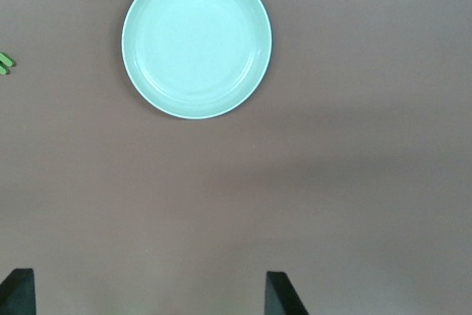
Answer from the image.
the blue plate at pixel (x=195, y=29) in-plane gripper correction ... Right 1 inch, up 6 inches.
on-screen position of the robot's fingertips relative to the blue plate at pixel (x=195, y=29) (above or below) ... Below.
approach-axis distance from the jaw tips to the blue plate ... 15 inches.
